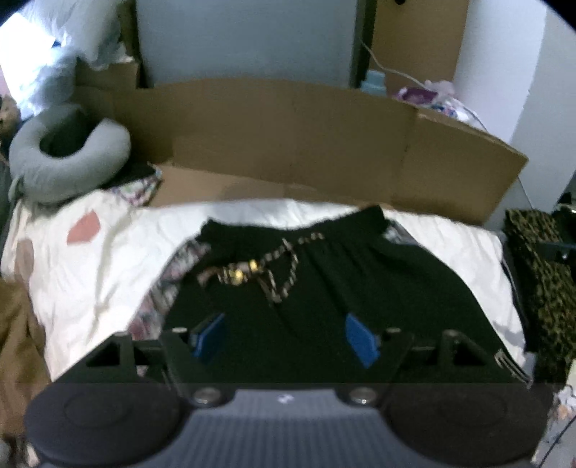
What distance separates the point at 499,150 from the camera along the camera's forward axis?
1.071ft

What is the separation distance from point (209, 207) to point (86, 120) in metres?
0.390

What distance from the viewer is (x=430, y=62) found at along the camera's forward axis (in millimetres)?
488

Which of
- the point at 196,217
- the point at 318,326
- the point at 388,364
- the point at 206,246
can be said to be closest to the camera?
the point at 388,364

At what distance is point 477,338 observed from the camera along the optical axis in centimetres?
28.8

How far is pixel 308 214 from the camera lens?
18.00 inches

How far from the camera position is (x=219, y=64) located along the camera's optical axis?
1.367 ft

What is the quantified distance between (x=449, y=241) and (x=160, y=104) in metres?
0.655

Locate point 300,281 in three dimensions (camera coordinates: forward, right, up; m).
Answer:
(0.341, 0.018, -0.043)

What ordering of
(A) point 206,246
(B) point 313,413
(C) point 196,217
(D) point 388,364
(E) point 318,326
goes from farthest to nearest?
(C) point 196,217, (A) point 206,246, (E) point 318,326, (D) point 388,364, (B) point 313,413

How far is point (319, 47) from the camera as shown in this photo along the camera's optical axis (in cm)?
37.6

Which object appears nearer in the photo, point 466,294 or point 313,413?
point 313,413

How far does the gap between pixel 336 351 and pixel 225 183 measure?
1.380 ft

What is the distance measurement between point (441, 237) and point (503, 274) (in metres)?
0.153

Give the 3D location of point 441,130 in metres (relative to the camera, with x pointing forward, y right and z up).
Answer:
(0.349, 0.257, 0.196)

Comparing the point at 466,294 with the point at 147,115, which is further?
the point at 147,115

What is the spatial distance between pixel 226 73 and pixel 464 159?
0.481m

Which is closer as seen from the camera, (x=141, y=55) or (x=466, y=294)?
(x=466, y=294)

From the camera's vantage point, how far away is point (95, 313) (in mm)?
307

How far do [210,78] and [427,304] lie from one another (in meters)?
0.538

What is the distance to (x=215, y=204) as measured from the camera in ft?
1.517

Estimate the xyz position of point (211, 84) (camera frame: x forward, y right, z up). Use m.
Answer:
(0.423, -0.145, 0.317)

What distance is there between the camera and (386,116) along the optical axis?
388mm
